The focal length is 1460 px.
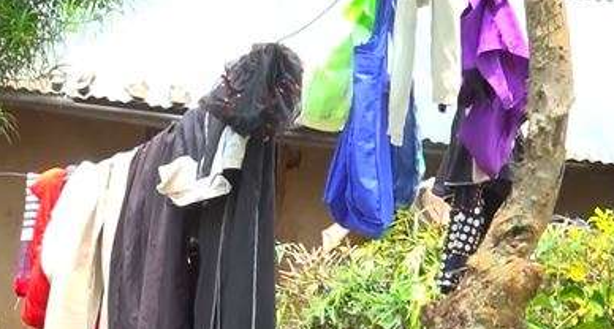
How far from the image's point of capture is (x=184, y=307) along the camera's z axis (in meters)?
5.11

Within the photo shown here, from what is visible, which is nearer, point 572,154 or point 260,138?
point 260,138

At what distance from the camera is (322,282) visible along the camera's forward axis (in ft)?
19.2

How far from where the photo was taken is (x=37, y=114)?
366 inches

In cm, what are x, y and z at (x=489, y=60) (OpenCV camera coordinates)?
(60, -34, 482)

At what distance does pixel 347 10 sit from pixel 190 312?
1.21m

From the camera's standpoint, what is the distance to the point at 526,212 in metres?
3.89

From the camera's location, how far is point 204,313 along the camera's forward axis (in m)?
4.98

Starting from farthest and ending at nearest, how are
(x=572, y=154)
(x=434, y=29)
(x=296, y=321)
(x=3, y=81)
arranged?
(x=572, y=154), (x=3, y=81), (x=296, y=321), (x=434, y=29)

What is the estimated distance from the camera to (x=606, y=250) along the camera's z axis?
5.34 meters

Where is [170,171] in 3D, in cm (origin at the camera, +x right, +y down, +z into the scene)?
(-47, 2, 497)

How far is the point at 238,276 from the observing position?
4956 millimetres

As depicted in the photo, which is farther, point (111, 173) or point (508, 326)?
point (111, 173)

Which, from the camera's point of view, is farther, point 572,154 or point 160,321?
point 572,154

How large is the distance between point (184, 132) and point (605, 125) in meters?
5.10

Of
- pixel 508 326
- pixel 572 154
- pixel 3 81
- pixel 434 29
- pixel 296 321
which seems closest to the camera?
pixel 508 326

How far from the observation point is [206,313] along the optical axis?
4969mm

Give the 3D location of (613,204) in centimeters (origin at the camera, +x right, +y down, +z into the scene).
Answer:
(207, 27, 995)

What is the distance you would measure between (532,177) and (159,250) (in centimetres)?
166

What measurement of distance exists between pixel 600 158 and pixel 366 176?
4614mm

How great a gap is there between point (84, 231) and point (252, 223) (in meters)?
0.74

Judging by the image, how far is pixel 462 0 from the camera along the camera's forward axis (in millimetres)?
4826

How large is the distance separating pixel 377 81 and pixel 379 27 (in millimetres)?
187
